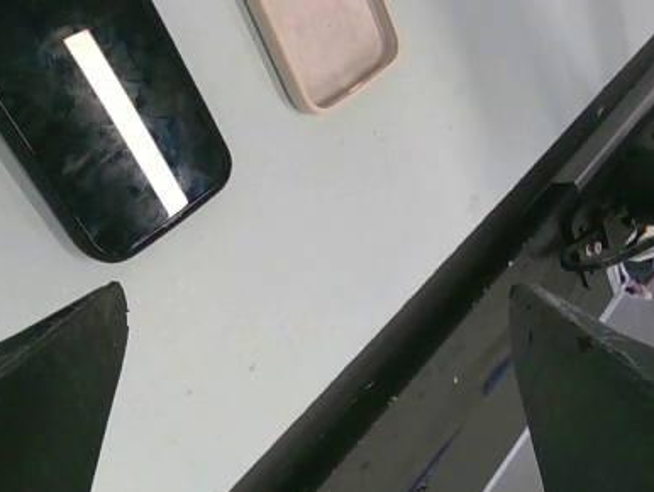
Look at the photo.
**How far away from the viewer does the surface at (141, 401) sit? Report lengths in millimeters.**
Its depth is about 286 millimetres.

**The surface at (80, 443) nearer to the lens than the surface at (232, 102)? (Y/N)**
Y.

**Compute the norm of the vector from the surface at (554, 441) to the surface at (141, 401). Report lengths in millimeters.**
Approximately 208 millimetres.

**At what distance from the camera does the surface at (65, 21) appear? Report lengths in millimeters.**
238 millimetres.

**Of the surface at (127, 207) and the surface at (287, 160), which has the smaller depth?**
The surface at (127, 207) is nearer the lens.

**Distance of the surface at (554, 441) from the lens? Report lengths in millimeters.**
The camera is 120 millimetres from the surface at (554, 441).

